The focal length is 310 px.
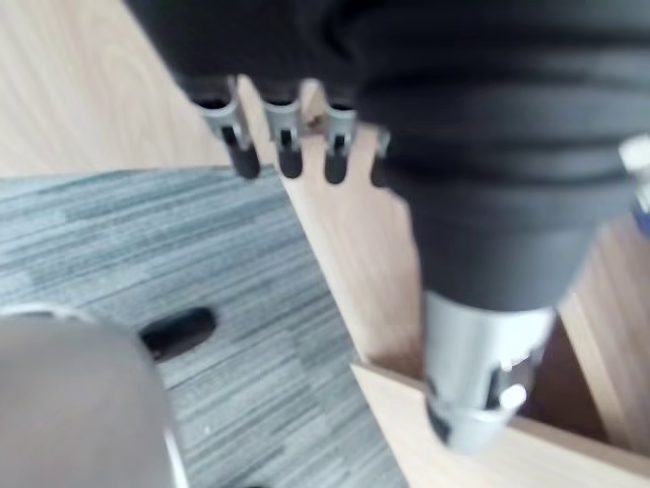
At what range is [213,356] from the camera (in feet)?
1.780

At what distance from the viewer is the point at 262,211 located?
61.9 centimetres

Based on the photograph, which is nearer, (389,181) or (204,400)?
(389,181)

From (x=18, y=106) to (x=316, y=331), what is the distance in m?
0.521

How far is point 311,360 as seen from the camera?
60.6cm

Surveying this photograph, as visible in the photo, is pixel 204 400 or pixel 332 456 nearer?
pixel 204 400

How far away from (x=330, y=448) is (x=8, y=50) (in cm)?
69.8

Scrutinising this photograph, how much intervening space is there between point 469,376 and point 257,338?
55.7 cm

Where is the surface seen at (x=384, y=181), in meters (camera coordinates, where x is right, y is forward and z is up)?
(0.011, 0.063, 0.014)

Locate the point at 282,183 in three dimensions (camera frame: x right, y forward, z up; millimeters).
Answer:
(-105, 644, 141)

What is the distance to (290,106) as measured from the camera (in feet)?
0.384

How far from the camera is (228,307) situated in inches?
22.17

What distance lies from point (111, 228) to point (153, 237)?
0.213ft

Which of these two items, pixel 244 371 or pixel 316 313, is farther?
pixel 316 313

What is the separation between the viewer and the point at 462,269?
0.173 feet

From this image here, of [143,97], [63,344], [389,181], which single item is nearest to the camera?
[389,181]

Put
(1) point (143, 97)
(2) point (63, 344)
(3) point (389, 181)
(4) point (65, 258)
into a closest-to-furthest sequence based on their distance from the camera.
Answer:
1. (3) point (389, 181)
2. (2) point (63, 344)
3. (1) point (143, 97)
4. (4) point (65, 258)

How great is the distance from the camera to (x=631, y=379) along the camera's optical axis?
0.735ft

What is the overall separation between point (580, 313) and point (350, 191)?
1.481 feet

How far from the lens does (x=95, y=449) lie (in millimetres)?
148

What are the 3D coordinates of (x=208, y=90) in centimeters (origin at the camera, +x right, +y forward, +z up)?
(-3.3, 8.3, 4.3)

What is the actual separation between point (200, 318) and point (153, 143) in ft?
0.947

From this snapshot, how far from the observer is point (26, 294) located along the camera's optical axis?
0.462 m
